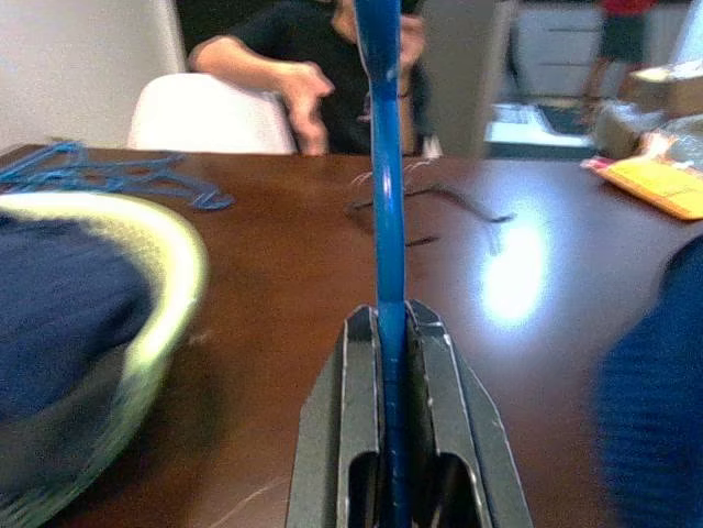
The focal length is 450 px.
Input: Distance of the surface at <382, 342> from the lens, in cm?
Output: The camera is 9.3 cm from the surface at <382, 342>.
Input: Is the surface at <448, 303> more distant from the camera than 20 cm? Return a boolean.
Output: True
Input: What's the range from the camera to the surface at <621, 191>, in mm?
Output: Roughly 560 mm from the viewpoint.
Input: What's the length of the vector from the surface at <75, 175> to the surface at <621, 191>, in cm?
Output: That's roughly 76.9 cm.
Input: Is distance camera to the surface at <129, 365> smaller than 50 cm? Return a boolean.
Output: True
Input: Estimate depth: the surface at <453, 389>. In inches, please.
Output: Approximately 3.0 in.
